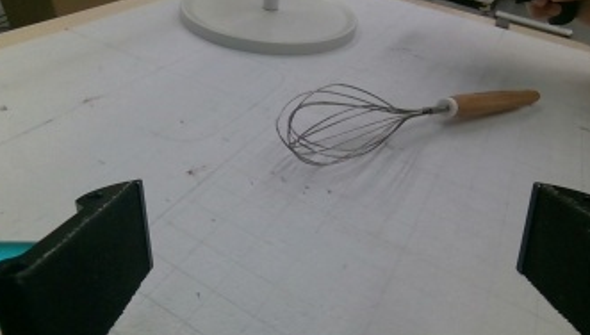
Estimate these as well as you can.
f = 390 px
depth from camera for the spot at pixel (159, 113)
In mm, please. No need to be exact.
296 millimetres
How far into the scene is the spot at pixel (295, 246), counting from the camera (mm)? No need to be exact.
212 millimetres
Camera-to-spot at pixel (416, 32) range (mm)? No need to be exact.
497 millimetres
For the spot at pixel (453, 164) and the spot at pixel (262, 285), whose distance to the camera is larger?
the spot at pixel (453, 164)
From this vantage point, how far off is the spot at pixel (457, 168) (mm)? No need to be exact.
286 millimetres
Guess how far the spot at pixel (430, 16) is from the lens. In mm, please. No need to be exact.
556 millimetres
